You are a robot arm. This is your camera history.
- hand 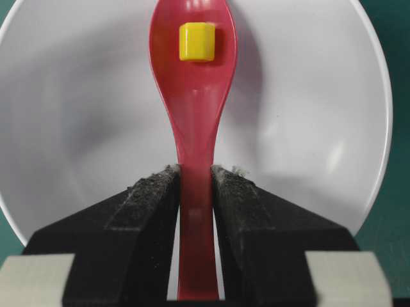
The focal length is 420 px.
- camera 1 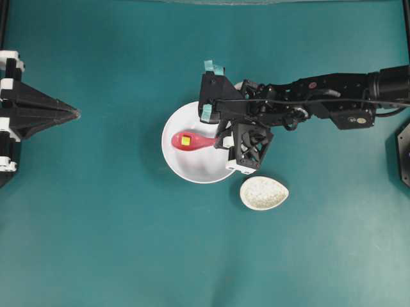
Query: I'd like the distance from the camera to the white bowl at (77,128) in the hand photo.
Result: I'd say 200 mm.
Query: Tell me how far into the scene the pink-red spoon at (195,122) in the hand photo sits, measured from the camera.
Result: I'd say 169 mm.
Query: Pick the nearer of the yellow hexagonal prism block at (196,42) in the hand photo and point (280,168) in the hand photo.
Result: The yellow hexagonal prism block at (196,42) in the hand photo is the nearer one.
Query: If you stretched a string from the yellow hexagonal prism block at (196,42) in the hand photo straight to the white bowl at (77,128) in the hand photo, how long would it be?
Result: Straight line: 74 mm.
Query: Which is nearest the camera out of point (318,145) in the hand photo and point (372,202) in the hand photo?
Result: It looks like point (372,202) in the hand photo is nearer.
